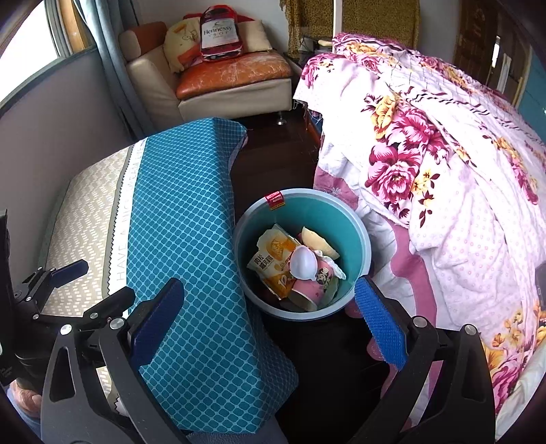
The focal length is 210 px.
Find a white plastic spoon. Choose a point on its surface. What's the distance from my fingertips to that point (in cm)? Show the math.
Where the fingertips would meet: at (271, 278), depth ≈ 12.9 cm
White plastic spoon: at (303, 264), depth ≈ 37.0 cm
Ahead = object depth - fingertip depth = 37.0 - 12.9 = 24.1 cm
Right of the fingertips ≈ 6.0 cm
Down from the fingertips ≈ 4.2 cm
Total distance = √(ahead² + right² + down²) = √(24.1² + 6.0² + 4.2²) = 25.2 cm
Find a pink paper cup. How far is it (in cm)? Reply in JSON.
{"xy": [312, 290], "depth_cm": 35.4}
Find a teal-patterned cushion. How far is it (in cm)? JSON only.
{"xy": [191, 219], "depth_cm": 31.4}
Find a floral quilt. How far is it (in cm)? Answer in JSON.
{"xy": [444, 164], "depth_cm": 23.4}
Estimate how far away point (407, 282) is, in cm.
32.8
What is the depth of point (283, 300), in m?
0.355
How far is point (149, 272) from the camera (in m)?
0.269
